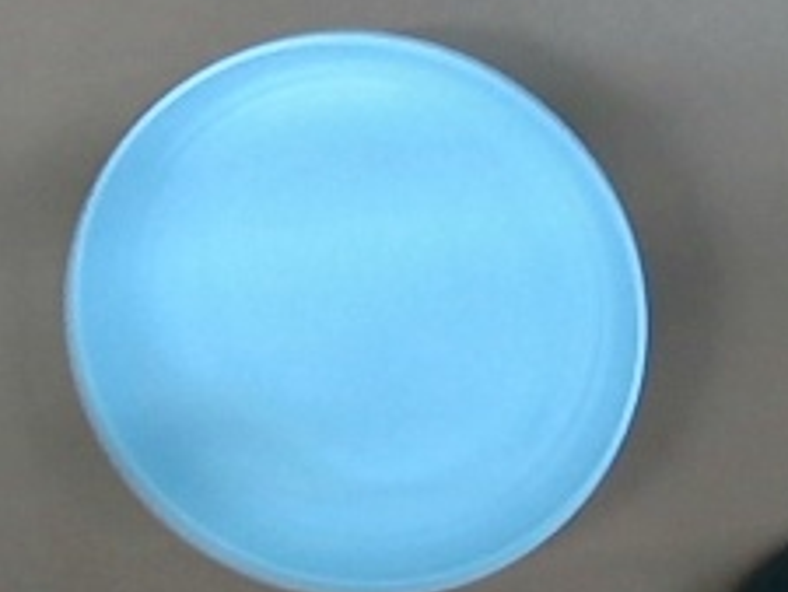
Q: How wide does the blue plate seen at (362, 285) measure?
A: It's about 0.197 m across.
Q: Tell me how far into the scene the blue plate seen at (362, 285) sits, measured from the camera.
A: I'd say 0.479 m.
